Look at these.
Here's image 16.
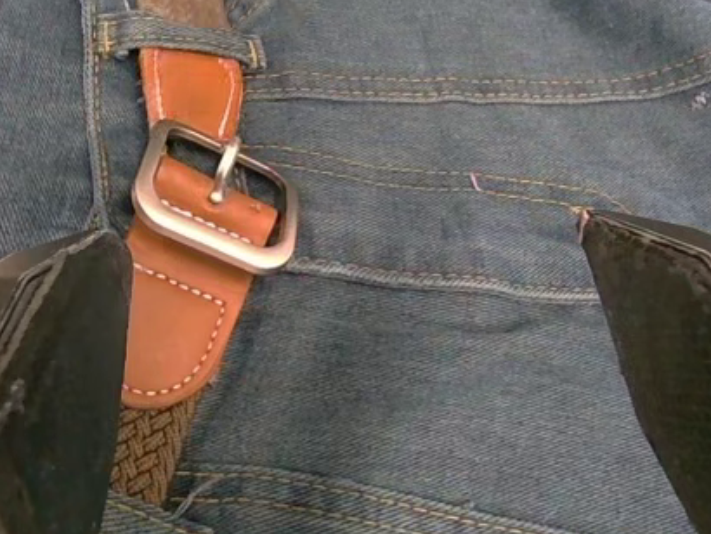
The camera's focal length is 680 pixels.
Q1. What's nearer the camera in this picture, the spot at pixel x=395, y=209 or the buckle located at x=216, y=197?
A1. the buckle located at x=216, y=197

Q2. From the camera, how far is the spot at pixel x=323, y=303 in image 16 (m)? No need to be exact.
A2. 0.18 m

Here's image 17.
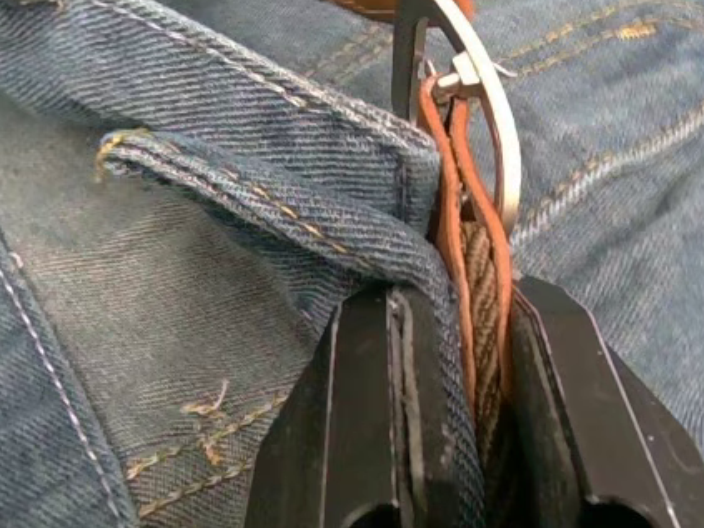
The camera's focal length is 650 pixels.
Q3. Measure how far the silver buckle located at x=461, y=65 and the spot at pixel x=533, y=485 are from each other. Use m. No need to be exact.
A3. 0.06 m

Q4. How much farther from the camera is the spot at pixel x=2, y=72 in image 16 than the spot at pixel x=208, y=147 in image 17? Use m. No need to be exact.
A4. 0.08 m

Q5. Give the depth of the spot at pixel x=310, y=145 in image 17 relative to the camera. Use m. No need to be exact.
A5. 0.09 m

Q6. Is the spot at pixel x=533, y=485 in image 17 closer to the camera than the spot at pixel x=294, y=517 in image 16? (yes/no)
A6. yes

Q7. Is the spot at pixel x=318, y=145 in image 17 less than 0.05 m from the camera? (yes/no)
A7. no

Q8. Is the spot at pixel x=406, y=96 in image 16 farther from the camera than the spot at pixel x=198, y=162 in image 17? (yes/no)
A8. yes

